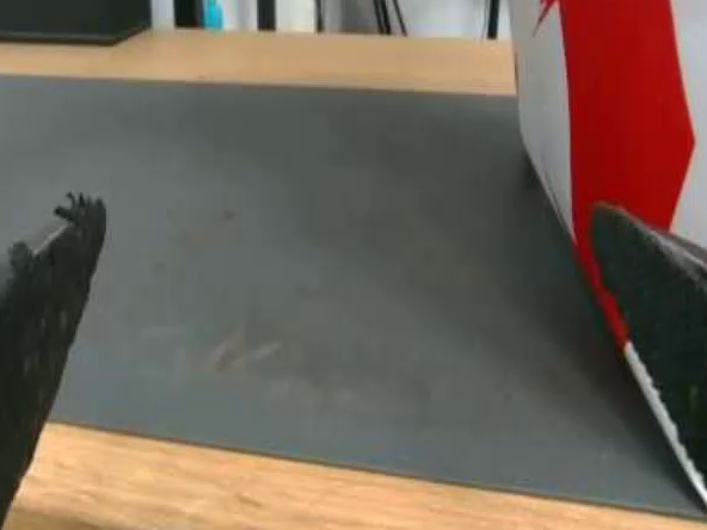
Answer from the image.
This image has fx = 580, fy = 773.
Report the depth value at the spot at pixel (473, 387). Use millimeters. Roughly 247 mm.
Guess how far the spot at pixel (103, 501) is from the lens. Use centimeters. Roughly 19.7 cm.
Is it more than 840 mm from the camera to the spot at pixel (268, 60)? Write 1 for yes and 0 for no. 0
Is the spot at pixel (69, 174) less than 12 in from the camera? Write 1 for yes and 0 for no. 0
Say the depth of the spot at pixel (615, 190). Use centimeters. Roughly 22.1 cm.
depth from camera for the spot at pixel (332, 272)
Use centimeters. Roughly 30.7 cm.
